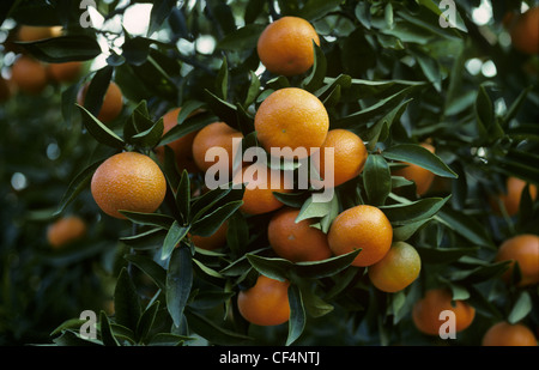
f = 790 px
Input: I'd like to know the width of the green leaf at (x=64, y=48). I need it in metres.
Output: 0.023 metres
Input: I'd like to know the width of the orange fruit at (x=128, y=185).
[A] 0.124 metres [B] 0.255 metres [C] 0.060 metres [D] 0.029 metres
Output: [C]
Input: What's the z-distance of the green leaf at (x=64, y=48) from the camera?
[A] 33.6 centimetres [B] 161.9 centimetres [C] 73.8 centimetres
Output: [C]
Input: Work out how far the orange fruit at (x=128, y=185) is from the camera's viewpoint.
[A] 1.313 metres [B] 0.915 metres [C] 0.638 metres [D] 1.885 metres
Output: [C]
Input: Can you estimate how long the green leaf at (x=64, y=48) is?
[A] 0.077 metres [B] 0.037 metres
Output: [A]
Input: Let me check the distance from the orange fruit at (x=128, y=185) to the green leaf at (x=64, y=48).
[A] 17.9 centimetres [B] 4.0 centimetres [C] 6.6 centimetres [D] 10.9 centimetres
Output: [A]
